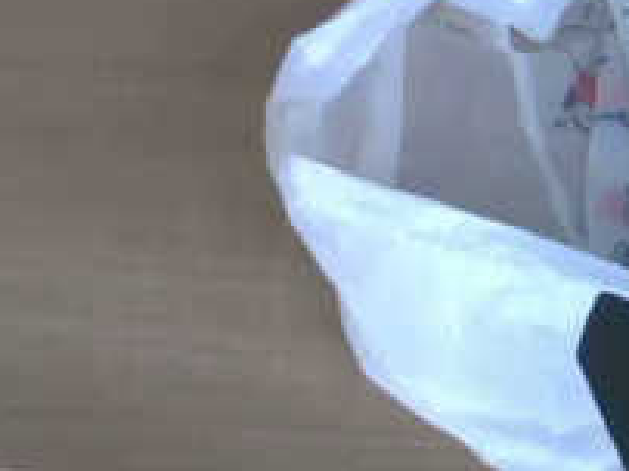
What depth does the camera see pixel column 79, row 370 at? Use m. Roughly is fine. 0.47 metres
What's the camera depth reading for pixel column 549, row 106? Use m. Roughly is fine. 0.63 metres
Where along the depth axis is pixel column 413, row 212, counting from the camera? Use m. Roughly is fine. 0.42 metres
